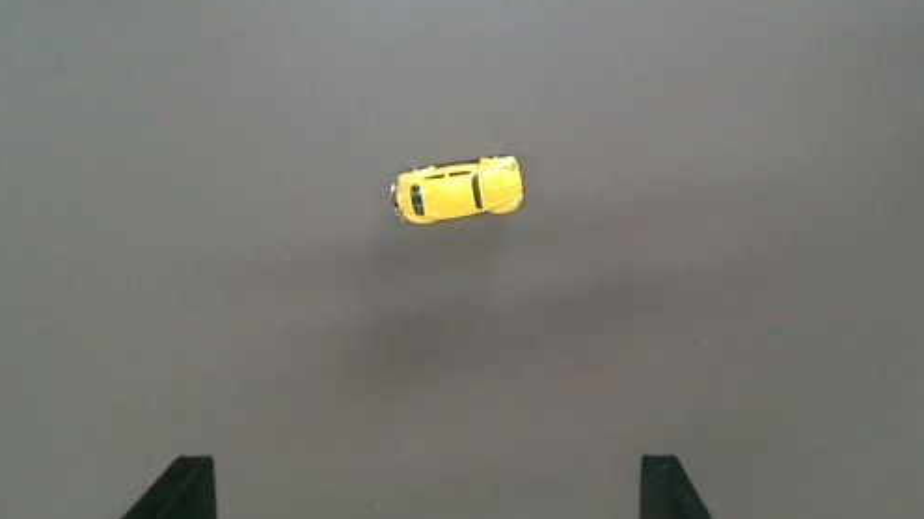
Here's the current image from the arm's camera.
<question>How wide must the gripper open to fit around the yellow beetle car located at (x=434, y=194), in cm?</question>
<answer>4.5 cm</answer>
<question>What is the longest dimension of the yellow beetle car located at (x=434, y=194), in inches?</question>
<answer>4.3 in</answer>
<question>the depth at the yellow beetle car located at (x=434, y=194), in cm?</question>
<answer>59.1 cm</answer>
